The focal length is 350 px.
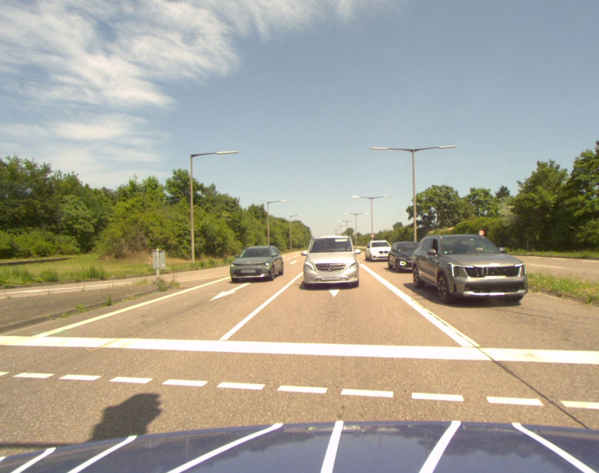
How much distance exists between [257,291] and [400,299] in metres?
5.62

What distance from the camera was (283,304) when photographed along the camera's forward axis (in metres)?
9.65

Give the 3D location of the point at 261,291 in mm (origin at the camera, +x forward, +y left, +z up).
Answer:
(12747, 1266, -2017)

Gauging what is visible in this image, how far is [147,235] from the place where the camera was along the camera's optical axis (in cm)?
3339

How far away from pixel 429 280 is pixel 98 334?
25.5 feet

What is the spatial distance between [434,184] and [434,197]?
5.61m

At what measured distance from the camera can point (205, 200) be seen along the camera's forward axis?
41265 millimetres

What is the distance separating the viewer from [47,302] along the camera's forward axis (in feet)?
37.8

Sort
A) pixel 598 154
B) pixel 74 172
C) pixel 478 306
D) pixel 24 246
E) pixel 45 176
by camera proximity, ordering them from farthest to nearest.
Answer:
1. pixel 74 172
2. pixel 45 176
3. pixel 24 246
4. pixel 598 154
5. pixel 478 306

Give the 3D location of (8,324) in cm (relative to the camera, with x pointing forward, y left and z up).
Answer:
(840, 631, -196)

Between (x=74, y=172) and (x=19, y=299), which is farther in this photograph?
(x=74, y=172)

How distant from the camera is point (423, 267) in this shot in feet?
32.4

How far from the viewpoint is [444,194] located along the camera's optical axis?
224 ft

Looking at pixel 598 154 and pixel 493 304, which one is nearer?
pixel 493 304

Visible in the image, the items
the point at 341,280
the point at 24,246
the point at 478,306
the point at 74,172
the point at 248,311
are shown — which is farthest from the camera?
the point at 74,172

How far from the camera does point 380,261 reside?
28.1 metres

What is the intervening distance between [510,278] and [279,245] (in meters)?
68.3

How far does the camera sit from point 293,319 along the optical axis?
7.69 m

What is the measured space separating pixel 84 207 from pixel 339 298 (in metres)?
57.6

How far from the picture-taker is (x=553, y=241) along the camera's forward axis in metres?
29.6

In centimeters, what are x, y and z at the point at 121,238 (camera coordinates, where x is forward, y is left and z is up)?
(3202, 1503, -25)

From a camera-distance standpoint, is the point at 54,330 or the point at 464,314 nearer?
the point at 464,314

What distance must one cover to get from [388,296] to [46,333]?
8.24m
